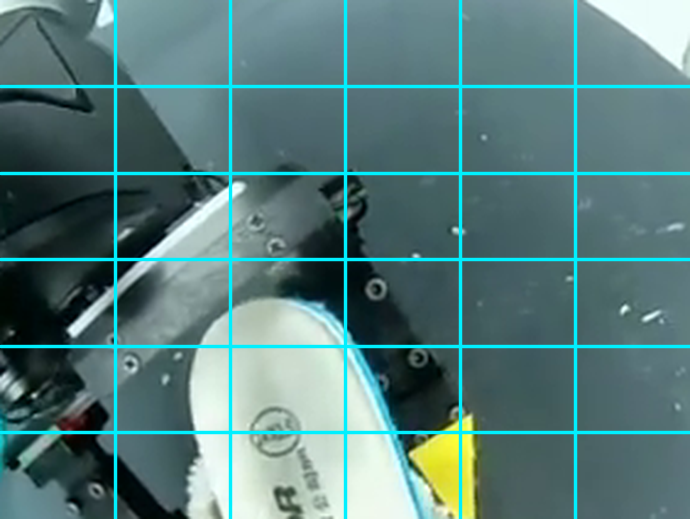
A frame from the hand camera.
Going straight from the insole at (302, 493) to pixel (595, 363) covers 4 in.
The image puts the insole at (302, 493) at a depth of 4 in.
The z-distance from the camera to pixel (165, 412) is 8 in.
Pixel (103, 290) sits 5 in from the camera.
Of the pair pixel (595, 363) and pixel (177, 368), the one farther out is pixel (177, 368).
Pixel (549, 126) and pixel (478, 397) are 4 in apart.
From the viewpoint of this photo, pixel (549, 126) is 8 in away.
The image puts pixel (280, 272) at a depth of 5 in.
